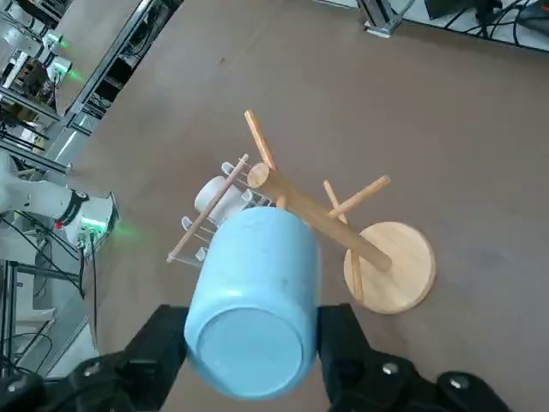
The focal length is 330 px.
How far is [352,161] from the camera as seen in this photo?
26.36 inches

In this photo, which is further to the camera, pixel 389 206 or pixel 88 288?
pixel 88 288

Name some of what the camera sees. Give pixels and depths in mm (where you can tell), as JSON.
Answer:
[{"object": "cup rack", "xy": [322, 219], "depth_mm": 367}, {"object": "white mug", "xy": [225, 201], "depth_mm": 628}, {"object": "wire rack", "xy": [193, 237]}]

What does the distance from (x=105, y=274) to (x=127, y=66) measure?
9.630ft

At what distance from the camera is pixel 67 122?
7.255 feet

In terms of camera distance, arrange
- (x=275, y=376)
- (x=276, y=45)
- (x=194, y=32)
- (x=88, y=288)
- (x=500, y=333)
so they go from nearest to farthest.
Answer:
(x=275, y=376)
(x=500, y=333)
(x=276, y=45)
(x=88, y=288)
(x=194, y=32)

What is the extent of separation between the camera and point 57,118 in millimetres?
2255

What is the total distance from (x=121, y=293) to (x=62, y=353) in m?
1.871

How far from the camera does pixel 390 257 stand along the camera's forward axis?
0.537m

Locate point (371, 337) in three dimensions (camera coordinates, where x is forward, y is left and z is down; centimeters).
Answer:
(52.5, -15.0, 20.4)

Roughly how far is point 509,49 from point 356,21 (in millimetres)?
372

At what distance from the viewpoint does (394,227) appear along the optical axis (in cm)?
55.2

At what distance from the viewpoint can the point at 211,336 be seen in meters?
0.119

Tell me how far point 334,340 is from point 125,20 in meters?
2.564

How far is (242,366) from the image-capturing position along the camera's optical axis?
121 mm

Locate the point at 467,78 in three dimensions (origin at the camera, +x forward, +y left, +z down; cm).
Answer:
(58.5, -33.9, -23.3)

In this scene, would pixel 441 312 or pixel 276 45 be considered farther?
pixel 276 45

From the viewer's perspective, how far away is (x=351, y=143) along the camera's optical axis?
68.7 centimetres
